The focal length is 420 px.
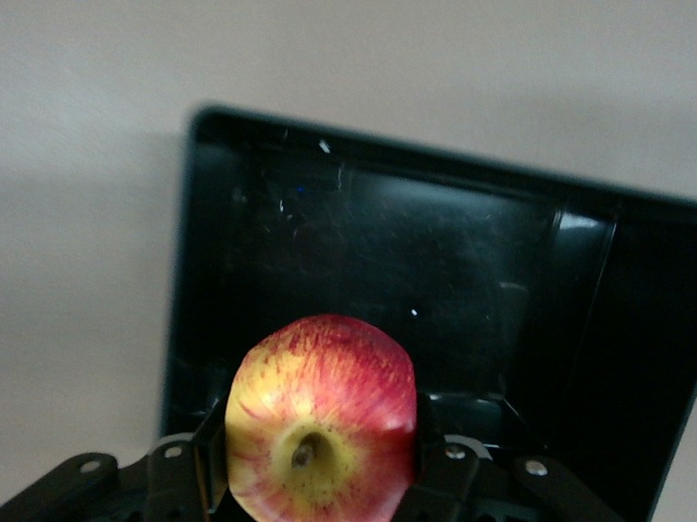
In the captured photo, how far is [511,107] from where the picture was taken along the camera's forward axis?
1.023ft

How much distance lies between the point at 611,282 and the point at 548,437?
14.9cm

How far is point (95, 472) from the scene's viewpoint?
0.341ft

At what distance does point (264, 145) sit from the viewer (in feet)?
0.963

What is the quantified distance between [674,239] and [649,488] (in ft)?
0.553

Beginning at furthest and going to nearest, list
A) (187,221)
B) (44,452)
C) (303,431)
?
1. (44,452)
2. (187,221)
3. (303,431)

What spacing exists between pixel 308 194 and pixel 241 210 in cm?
5.1

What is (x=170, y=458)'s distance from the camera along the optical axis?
11.0 cm

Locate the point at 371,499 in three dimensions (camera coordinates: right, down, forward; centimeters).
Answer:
(0.6, 6.9, 12.4)

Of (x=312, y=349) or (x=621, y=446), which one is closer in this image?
(x=312, y=349)

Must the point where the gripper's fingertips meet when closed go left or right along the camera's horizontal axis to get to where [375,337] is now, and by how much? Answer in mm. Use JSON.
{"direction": "right", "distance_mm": 18}

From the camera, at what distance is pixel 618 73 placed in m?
0.314

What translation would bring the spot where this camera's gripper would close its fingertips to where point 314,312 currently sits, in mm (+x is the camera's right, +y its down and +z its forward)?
(-19, -26, 166)

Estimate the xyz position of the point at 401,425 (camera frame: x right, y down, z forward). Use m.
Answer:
(0.015, 0.048, 0.126)

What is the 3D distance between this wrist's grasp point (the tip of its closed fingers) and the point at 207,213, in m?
0.151

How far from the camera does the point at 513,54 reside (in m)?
0.304

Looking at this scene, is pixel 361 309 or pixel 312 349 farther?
pixel 361 309

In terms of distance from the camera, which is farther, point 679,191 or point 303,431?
point 679,191

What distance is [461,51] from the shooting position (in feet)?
0.986

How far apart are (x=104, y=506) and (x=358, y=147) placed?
20.3 centimetres

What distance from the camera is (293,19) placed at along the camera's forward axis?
0.939 ft

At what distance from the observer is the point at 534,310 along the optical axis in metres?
0.346

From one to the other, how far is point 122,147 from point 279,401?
252mm

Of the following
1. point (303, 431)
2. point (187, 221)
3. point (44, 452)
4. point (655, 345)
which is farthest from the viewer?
point (44, 452)

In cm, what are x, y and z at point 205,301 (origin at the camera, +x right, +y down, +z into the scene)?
(-9.9, 2.4, 28.5)

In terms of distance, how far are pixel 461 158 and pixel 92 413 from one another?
336 millimetres

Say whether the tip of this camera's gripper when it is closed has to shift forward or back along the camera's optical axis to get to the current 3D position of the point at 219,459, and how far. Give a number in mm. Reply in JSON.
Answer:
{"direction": "back", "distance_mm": 31}
